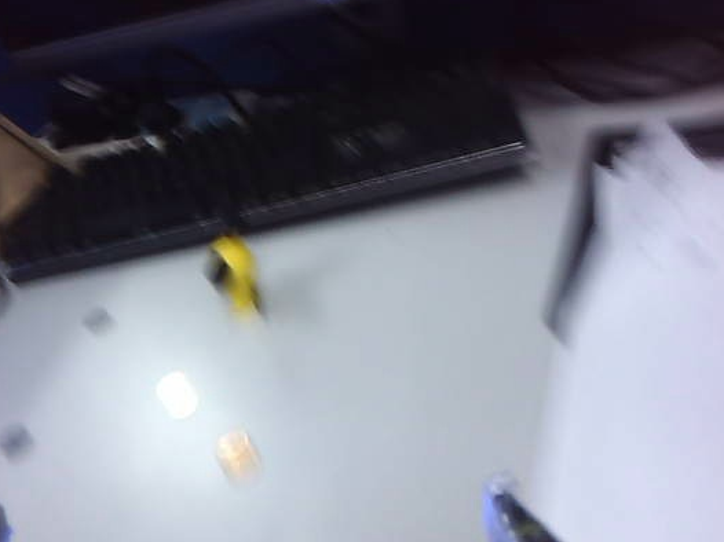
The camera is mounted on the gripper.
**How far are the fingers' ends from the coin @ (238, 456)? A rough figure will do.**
0.24 m.

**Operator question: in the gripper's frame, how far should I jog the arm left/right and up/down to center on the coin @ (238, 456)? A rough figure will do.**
Left: 0.03 m, down: 0.18 m.

